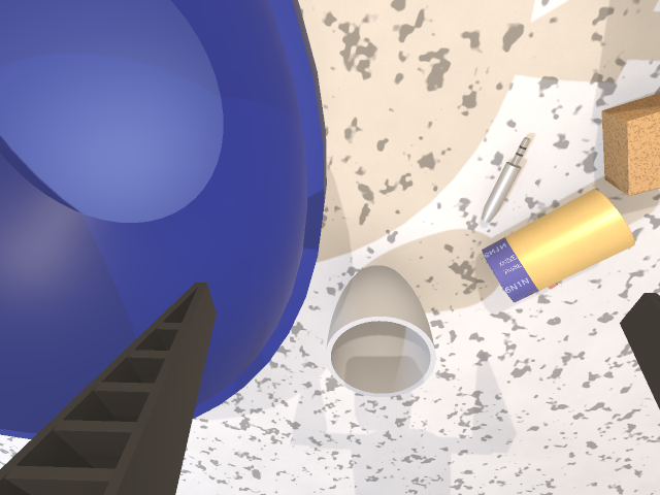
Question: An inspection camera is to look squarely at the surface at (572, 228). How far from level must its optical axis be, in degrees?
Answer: 40°

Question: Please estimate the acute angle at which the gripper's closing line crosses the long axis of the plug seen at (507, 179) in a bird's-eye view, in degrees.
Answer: 76°

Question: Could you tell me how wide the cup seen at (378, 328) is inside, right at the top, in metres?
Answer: 0.05 meters

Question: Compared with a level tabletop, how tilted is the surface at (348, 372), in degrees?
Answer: 89°

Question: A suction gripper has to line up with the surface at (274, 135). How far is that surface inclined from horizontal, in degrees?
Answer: 53°

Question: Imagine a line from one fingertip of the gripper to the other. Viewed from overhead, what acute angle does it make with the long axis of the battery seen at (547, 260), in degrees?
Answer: 39°

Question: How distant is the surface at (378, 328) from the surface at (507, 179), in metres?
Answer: 0.11 meters

